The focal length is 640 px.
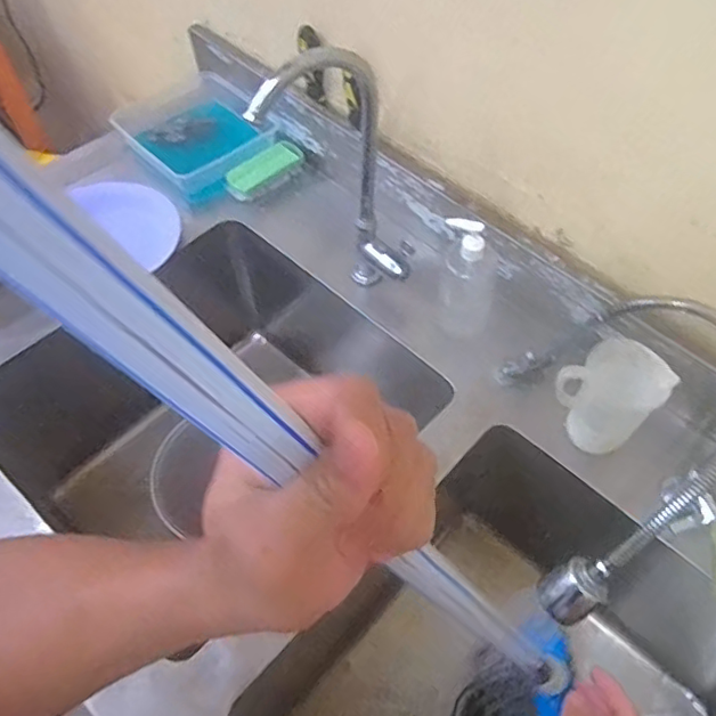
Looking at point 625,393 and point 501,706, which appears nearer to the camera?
point 625,393

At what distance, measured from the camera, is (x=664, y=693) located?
912 mm

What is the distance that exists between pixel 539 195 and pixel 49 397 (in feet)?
2.32

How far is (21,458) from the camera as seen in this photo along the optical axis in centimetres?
93.7

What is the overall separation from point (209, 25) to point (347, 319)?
1.806 ft

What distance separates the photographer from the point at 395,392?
134.3cm

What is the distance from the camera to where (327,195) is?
42.11 inches

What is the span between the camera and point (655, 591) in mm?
958

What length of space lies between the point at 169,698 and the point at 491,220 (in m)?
0.67

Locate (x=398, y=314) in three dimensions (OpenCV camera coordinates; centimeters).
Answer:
(6.3, -6.5, 95.9)

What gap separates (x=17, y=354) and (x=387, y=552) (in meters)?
0.80

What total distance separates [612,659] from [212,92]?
1135mm

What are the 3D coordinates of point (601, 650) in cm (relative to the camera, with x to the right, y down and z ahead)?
(41.0, 49.0, 103.7)

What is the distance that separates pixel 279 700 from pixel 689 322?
2.358 ft

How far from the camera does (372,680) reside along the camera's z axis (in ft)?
2.93

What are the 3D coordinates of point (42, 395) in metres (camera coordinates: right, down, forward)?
(-0.423, 0.051, 0.910)

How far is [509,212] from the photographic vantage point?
833 millimetres

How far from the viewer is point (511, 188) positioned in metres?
0.81

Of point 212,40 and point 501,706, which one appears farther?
point 212,40

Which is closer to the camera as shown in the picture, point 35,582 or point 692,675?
point 35,582

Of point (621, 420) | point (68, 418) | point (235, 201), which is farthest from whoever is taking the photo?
point (235, 201)

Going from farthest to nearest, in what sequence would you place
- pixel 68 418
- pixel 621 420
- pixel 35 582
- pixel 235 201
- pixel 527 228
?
pixel 235 201, pixel 68 418, pixel 527 228, pixel 621 420, pixel 35 582

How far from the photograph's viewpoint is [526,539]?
0.87m
